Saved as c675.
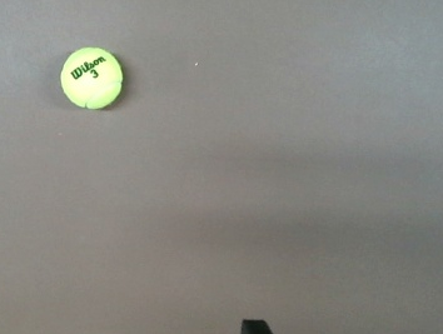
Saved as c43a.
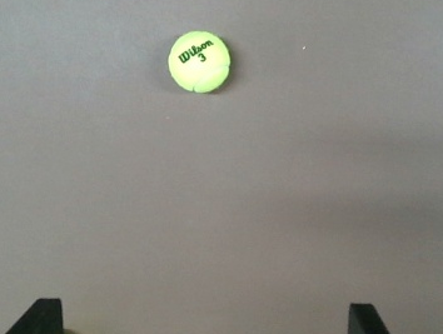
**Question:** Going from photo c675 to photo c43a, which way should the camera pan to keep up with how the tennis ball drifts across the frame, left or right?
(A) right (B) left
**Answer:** (A)

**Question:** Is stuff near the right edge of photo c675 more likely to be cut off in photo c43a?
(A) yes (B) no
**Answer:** (A)

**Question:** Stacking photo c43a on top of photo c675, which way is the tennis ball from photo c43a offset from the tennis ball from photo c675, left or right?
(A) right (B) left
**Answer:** (A)

